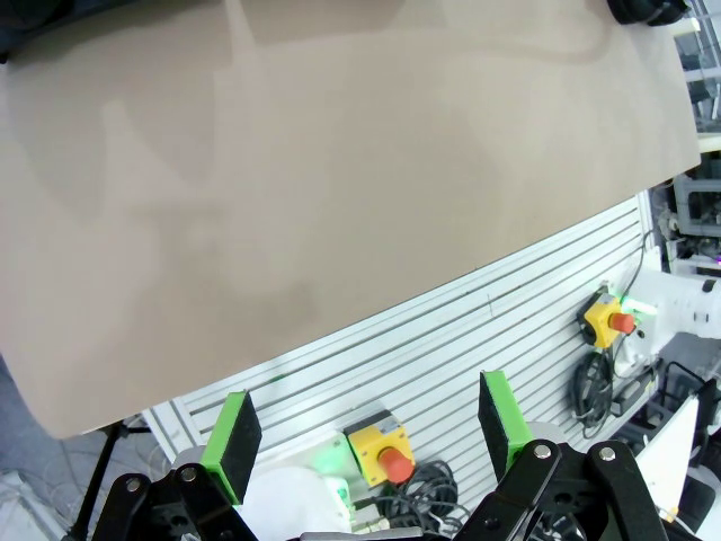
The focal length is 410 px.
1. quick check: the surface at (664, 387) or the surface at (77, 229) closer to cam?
That would be the surface at (77, 229).
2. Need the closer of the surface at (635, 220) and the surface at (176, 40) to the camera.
I'd say the surface at (176, 40).
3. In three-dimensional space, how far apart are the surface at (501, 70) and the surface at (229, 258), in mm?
About 375 mm.
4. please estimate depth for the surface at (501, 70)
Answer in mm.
427 mm.
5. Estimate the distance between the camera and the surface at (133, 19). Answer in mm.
Roughly 277 mm from the viewpoint.
